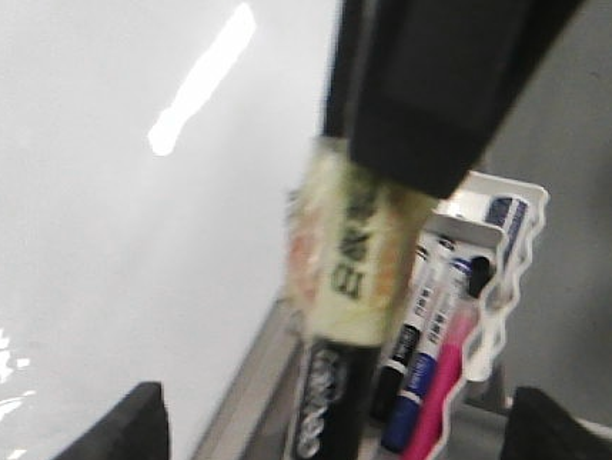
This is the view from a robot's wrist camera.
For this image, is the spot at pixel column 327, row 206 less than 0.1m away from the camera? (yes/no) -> No
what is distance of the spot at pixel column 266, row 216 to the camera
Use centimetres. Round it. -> Its depth is about 31cm.
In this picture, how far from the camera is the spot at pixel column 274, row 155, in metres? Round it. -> Maybe 0.32m.
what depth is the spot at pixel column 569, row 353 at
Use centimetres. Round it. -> It's roughly 122cm from the lens.
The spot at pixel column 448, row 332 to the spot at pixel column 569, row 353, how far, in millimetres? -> My estimate is 852mm.
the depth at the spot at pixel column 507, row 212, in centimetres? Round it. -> The depth is 59cm.
